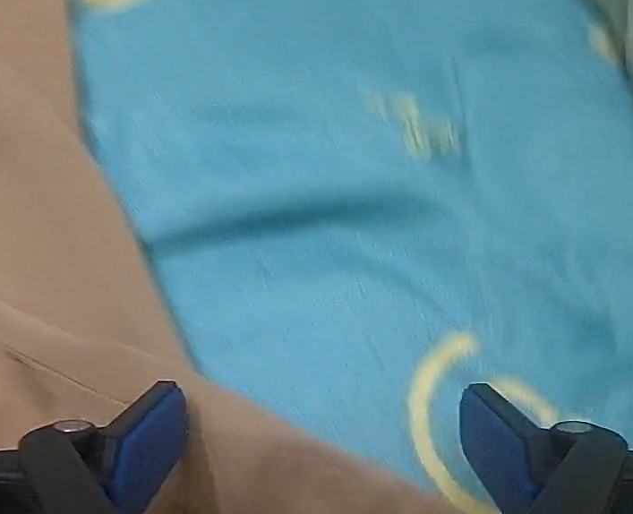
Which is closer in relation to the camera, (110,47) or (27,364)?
(27,364)

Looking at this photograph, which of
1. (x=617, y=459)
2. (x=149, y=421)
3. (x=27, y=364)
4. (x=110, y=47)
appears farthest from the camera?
(x=110, y=47)

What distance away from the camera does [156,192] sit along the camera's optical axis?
0.822 feet

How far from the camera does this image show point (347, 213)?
26.2cm

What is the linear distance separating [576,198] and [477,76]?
0.317ft

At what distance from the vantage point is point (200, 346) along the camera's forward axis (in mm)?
222

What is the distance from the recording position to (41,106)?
0.249 metres

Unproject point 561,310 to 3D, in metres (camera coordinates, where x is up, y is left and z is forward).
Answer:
(-0.022, -0.098, 0.255)

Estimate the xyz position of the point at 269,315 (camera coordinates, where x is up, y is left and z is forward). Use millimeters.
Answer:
(-21, 17, 233)

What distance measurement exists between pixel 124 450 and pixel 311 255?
0.149 m

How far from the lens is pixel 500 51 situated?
0.370 meters

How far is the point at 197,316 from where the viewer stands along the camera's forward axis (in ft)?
0.751

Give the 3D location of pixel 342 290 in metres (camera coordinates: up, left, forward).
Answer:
(-0.012, -0.009, 0.242)

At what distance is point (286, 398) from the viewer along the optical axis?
0.216 meters

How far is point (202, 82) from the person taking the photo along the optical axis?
0.981ft

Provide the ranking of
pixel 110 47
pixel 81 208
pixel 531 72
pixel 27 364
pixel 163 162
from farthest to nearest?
1. pixel 531 72
2. pixel 110 47
3. pixel 163 162
4. pixel 81 208
5. pixel 27 364

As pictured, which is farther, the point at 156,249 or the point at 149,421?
the point at 156,249

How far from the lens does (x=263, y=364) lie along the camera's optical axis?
0.727ft

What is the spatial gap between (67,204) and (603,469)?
0.639 ft

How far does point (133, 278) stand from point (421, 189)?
4.86 inches

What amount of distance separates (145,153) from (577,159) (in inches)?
8.26

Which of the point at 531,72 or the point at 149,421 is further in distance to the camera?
the point at 531,72

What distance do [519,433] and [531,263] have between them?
0.166 meters
